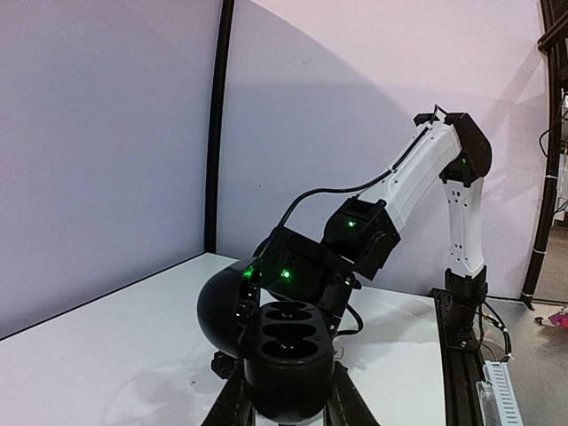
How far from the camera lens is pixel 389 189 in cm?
35.6

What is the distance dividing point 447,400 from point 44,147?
0.824 m

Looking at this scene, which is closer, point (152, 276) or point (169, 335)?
point (169, 335)

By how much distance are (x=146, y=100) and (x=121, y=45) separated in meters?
0.161

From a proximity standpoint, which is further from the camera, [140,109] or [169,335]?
[140,109]

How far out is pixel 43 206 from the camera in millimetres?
480

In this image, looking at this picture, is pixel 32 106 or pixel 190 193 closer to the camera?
pixel 32 106

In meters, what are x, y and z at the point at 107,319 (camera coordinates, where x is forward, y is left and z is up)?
(0.516, 0.338, -0.209)

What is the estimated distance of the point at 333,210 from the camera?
2.815 feet

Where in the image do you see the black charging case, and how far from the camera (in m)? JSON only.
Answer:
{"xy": [288, 359], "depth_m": 0.068}

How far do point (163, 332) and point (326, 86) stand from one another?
743 mm

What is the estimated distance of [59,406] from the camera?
0.279 m

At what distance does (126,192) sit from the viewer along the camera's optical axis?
0.685m

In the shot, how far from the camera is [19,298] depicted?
43.5 centimetres

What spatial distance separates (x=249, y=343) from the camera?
0.248ft

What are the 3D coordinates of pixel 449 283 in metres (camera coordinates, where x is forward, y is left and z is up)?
(0.534, -0.343, -0.138)

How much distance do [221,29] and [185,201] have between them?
1.940 feet

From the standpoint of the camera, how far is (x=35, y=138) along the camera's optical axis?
1.440 ft
